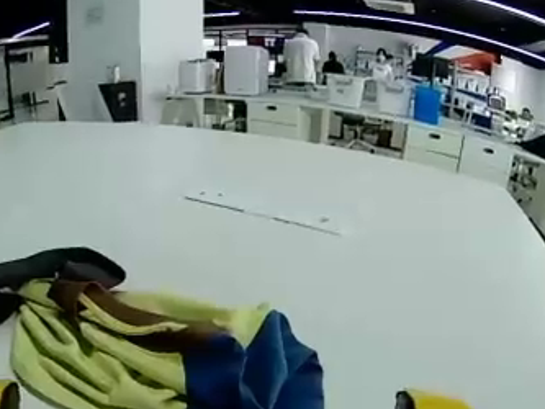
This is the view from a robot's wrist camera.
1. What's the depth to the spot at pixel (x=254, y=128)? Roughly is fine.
I'd estimate 2.5 m.
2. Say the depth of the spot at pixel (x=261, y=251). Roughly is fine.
0.5 m from the camera.
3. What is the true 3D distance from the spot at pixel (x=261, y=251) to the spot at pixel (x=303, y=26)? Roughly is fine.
About 6.3 m.
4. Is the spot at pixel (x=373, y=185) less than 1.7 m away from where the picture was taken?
yes
